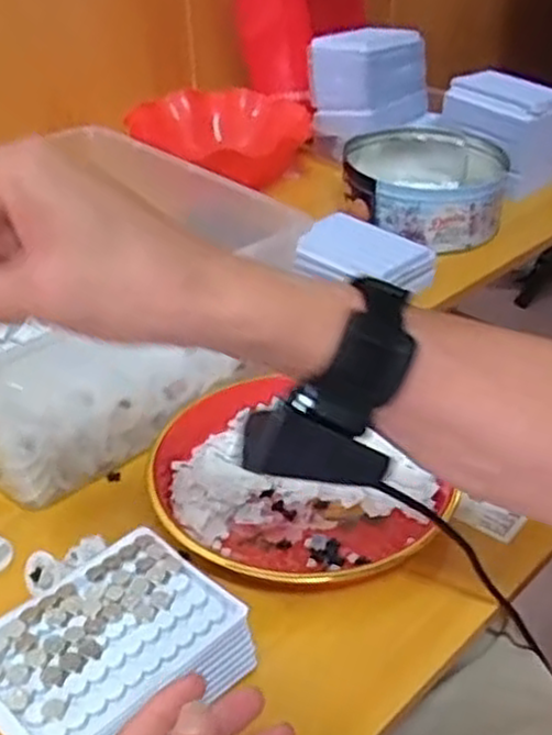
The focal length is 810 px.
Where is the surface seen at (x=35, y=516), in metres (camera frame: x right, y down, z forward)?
(-0.168, 0.107, 0.572)

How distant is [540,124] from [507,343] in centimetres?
71.0

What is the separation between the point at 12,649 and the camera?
0.42 meters

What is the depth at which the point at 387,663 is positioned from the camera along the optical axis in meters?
0.48

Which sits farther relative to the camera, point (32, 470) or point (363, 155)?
point (363, 155)

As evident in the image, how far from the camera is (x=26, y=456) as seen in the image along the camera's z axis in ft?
1.81

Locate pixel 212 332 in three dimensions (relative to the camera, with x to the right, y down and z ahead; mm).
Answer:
(-26, -13, 344)

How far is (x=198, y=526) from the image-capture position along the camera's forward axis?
0.55 meters

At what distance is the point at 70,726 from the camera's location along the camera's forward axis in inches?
15.15

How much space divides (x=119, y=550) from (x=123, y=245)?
0.714 ft

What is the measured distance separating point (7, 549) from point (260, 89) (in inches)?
31.95

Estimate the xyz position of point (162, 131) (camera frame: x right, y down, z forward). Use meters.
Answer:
(-0.138, -0.287, 1.081)

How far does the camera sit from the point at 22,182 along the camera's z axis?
0.33 m

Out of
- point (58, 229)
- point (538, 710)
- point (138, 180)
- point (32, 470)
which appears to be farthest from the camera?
point (138, 180)

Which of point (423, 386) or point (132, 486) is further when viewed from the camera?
point (132, 486)

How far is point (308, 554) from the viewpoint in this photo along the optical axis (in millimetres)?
535

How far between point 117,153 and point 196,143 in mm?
393

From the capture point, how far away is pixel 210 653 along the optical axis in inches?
16.71

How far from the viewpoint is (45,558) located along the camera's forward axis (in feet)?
1.69

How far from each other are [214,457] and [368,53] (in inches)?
25.22

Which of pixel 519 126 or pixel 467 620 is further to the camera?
pixel 519 126

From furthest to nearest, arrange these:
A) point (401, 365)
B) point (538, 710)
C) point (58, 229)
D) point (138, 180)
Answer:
1. point (138, 180)
2. point (538, 710)
3. point (401, 365)
4. point (58, 229)

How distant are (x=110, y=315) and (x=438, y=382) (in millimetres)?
143
